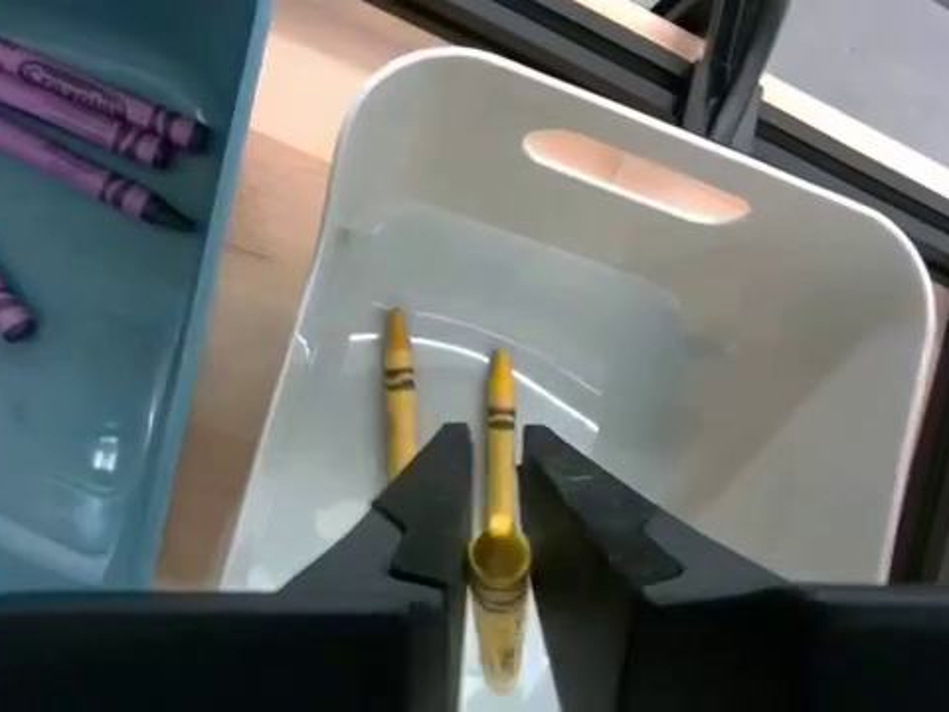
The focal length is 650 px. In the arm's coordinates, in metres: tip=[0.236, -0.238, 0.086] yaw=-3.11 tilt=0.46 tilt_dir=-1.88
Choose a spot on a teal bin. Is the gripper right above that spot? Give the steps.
Teal bin: at (0, 444)
Going straight down, the gripper lands at: (436, 435)
Gap right in the image ≈ -0.118 m
Gap up in the image ≈ -0.001 m
Image right, in the arm's axes = (cos(yaw), sin(yaw)) = (cos(-3.11), sin(-3.11)) = (-1.000, -0.032)
Image up, in the arm's axes = (-sin(yaw), cos(yaw)) = (0.032, -1.000)
Move = gap right × image right + gap up × image up = -0.118 × (-1.000, -0.032) + (-0.001) × (0.032, -1.000) = (0.118, 0.005) m
Target = tip + move = (0.236, -0.238) + (0.118, 0.005) = (0.354, -0.233) m
Distance to move = √(0.118² + 0.005²) = 0.118 m
Lined up (within 0.02 m)? 0.118 ≥ 0.02, so no
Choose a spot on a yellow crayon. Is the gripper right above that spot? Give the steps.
Yellow crayon: at (400, 364)
Going straight down, the gripper lands at: (436, 435)
Gap right in the image ≈ -0.012 m
Gap up in the image ≈ 0.021 m
Image right, in the arm's axes = (cos(yaw), sin(yaw)) = (cos(-3.11), sin(-3.11)) = (-1.000, -0.032)
Image up, in the arm's axes = (-sin(yaw), cos(yaw)) = (0.032, -1.000)
Move = gap right × image right + gap up × image up = -0.012 × (-1.000, -0.032) + 0.021 × (0.032, -1.000) = (0.013, -0.021) m
Target = tip + move = (0.236, -0.238) + (0.013, -0.021) = (0.249, -0.259) m
Distance to move = √(0.013² + (-0.021)²) = 0.025 m
Lined up (within 0.02 m)? 0.025 ≥ 0.02, so no
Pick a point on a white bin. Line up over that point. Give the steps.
White bin: at (716, 337)
Going straight down, the gripper lands at: (436, 435)
Gap right in the image ≈ 0.086 m
Gap up in the image ≈ 0.030 m
Image right, in the arm's axes = (cos(yaw), sin(yaw)) = (cos(-3.11), sin(-3.11)) = (-1.000, -0.032)
Image up, in the arm's axes = (-sin(yaw), cos(yaw)) = (0.032, -1.000)
Move = gap right × image right + gap up × image up = 0.086 × (-1.000, -0.032) + 0.030 × (0.032, -1.000) = (-0.085, -0.033) m
Target = tip + move = (0.236, -0.238) + (-0.085, -0.033) = (0.151, -0.271) m
Distance to move = √((-0.085)² + (-0.033)²) = 0.091 m
Lined up to begin with (within 0.02 m)? 0.091 ≥ 0.02, so no
